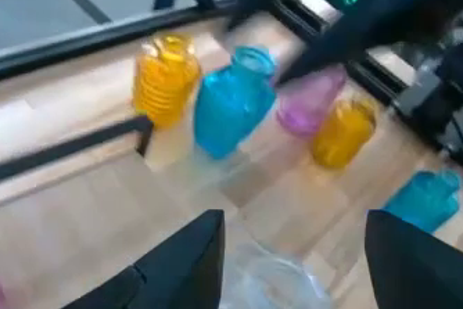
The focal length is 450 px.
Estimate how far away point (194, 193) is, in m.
0.49
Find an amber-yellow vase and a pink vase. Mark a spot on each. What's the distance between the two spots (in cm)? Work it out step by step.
Amber-yellow vase: at (167, 64), depth ~ 47.4 cm
Pink vase: at (308, 97), depth ~ 59.4 cm
Gap across the image ~ 16.3 cm
Depth gap = 59.4 - 47.4 = 12.0 cm
Total distance = sqrt(gap across the image**2 + depth gap**2) = sqrt(16.3**2 + 12.0**2) = 20.2 cm
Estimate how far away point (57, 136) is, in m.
0.47
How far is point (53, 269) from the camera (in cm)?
23.2
